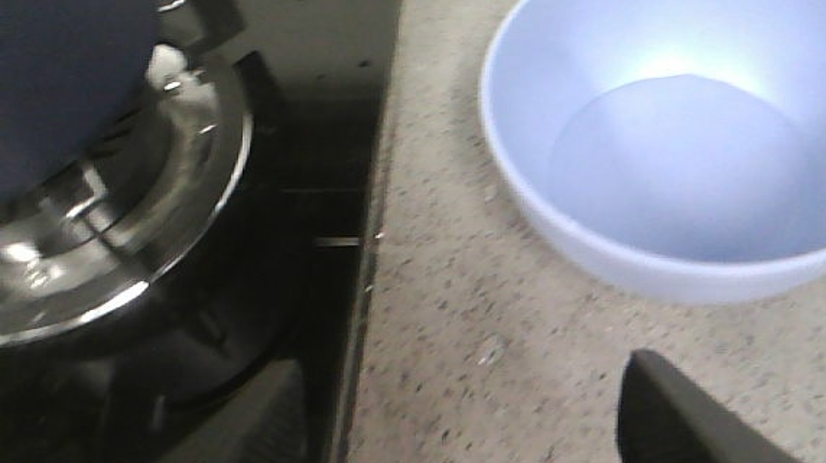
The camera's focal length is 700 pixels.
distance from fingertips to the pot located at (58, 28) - 19.2 cm.
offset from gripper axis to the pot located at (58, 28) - 12.8 cm to the left / 4.7 cm up.
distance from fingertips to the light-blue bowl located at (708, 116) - 22.6 cm.
